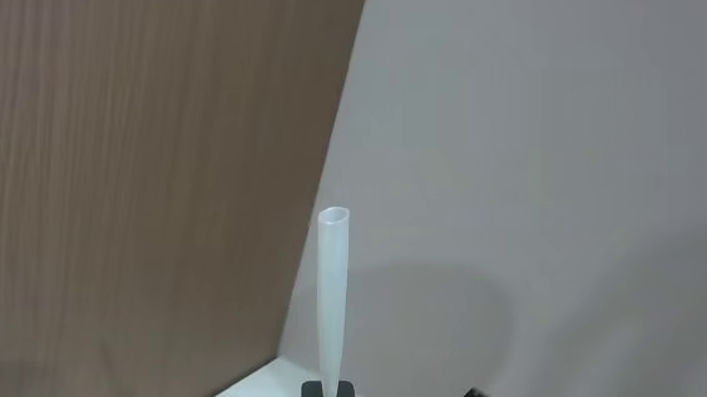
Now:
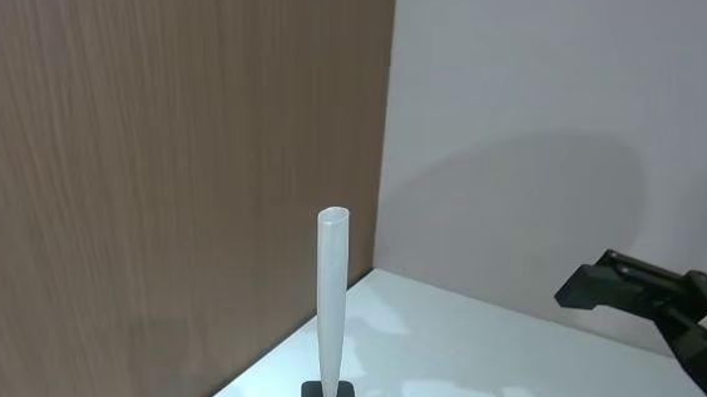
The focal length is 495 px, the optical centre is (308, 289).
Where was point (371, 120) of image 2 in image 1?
[297, 224]
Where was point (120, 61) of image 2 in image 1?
[82, 142]
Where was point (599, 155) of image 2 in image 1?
[483, 291]
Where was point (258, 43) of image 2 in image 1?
[209, 145]
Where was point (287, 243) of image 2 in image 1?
[201, 324]
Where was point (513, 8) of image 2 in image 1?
[427, 159]
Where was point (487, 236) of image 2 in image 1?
[384, 343]
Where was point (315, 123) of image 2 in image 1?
[246, 219]
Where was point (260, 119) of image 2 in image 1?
[197, 209]
